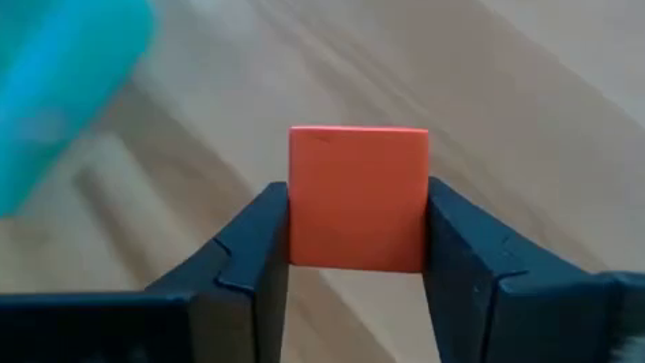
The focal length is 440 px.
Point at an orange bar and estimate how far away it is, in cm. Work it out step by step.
Pixel: (356, 165)
Edges: (358, 127), (358, 268)
Size in pixels = 268 − 127 = 141 px
Actual size ≈ 3.0 cm
Depth = focal length × actual size ÷ size in pixels = 440 × 3.0 ÷ 141 = 9.4 cm
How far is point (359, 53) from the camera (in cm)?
20.8
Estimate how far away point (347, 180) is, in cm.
9.5
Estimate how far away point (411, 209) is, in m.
0.091
